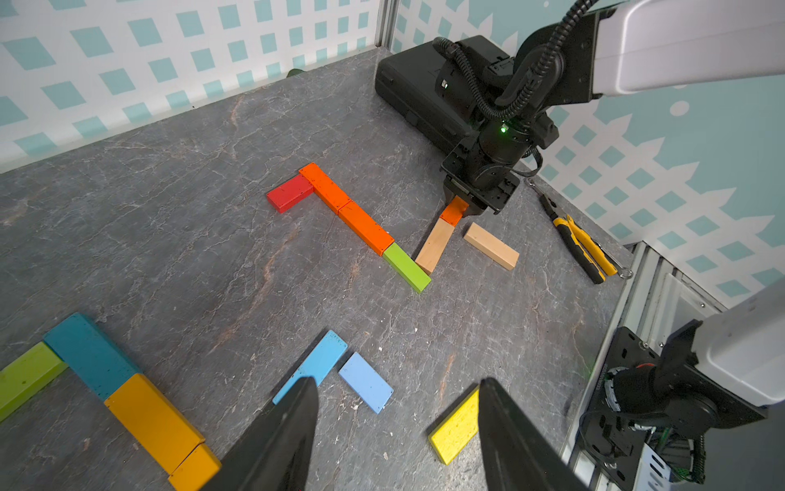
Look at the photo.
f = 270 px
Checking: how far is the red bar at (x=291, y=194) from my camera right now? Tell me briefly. 40.0 centimeters from the camera.
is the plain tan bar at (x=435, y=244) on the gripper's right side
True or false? True
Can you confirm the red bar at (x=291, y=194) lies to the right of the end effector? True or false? False
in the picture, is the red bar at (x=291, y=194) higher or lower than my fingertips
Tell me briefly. The red bar at (x=291, y=194) is higher in the picture.
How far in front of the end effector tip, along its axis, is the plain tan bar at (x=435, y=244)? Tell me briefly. It's 30.4 centimeters.
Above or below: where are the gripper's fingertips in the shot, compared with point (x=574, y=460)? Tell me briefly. In the shot, the gripper's fingertips are above point (x=574, y=460).
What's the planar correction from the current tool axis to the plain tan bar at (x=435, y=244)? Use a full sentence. It's 6.0 centimeters to the right and 10.8 centimeters down in the gripper's frame.
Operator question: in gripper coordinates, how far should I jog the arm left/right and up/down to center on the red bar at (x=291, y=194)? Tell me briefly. Go 15.2 centimeters to the left and 3.9 centimeters down.
